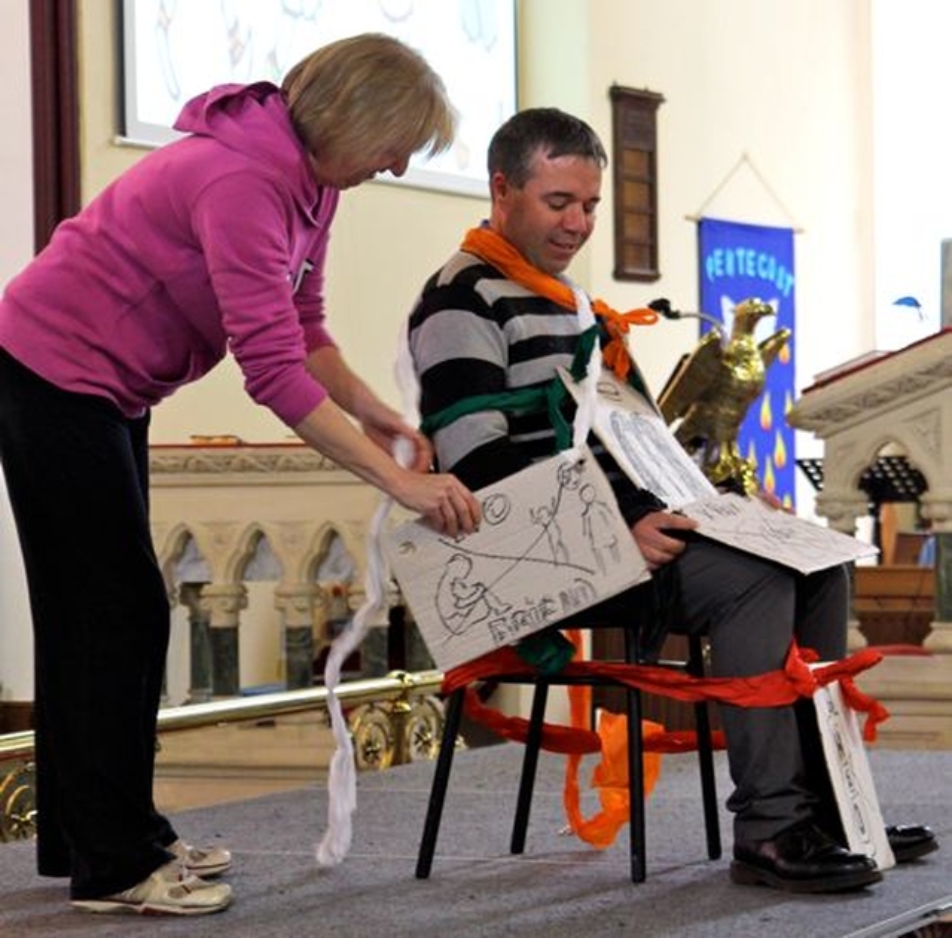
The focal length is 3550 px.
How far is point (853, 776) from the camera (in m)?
5.00
